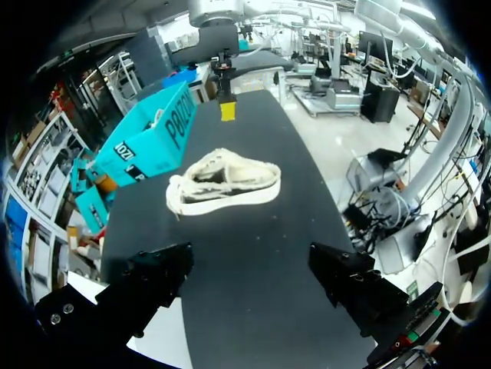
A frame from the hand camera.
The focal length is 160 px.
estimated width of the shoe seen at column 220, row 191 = 12.5 centimetres
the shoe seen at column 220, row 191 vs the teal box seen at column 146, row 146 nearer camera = The shoe
